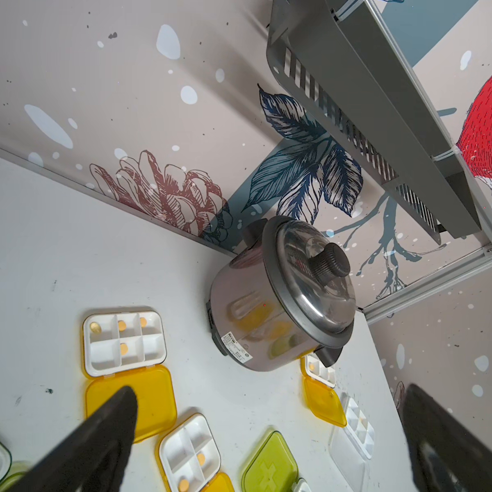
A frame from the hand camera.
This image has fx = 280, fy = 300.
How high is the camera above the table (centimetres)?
37.0 cm
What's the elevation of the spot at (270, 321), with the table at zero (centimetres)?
13.2 cm
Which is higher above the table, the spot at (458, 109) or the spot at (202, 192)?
the spot at (458, 109)
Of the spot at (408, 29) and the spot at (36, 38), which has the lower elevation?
the spot at (36, 38)
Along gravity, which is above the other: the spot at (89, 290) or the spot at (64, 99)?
the spot at (64, 99)
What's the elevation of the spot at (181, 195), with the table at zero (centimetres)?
4.8 cm
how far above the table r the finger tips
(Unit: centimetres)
29.4 cm
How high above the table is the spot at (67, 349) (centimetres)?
0.0 cm
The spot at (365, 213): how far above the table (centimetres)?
23.2 cm
